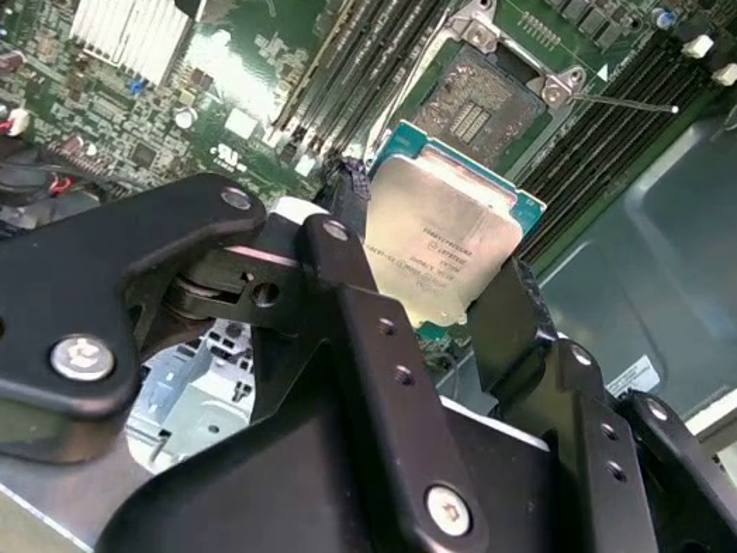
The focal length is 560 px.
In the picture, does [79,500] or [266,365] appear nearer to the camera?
[79,500]

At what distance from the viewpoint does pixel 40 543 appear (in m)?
0.061

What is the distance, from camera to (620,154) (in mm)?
282

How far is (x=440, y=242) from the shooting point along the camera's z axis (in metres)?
0.153

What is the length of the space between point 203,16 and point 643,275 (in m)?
0.214

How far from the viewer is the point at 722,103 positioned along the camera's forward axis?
26.2cm

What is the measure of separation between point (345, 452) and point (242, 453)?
14mm

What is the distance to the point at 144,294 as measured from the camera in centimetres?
8.8

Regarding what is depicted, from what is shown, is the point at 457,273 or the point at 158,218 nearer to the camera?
the point at 158,218

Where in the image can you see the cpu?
[438,246]

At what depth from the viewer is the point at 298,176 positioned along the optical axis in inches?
11.94

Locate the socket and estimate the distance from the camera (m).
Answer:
(480, 102), 0.272 m

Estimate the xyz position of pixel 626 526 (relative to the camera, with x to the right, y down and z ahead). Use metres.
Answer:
(0.036, 0.035, 0.075)

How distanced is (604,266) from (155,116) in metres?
0.243

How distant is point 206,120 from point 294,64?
0.056 metres

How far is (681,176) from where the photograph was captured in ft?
0.875

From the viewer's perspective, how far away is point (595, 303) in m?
0.270

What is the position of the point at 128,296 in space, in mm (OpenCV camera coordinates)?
(-34, 3, 81)

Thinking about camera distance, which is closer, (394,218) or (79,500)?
(79,500)
